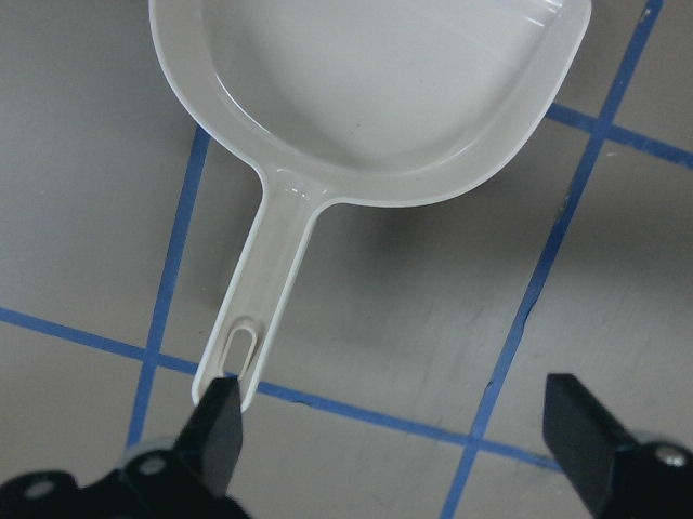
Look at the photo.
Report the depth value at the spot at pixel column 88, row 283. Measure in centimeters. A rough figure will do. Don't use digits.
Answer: Thirty-four centimetres
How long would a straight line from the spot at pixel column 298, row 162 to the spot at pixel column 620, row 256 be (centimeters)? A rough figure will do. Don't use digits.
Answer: Twenty-two centimetres
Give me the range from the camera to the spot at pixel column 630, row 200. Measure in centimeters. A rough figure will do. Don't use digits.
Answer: Thirty-three centimetres
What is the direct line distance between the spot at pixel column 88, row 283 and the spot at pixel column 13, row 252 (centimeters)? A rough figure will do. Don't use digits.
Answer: Five centimetres
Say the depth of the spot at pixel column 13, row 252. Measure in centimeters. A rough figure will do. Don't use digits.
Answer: Thirty-four centimetres
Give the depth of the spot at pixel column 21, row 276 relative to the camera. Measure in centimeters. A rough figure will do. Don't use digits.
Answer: Thirty-four centimetres
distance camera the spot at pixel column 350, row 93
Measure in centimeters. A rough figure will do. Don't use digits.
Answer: Thirty-one centimetres
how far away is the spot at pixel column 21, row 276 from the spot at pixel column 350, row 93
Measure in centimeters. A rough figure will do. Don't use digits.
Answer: Twenty-five centimetres
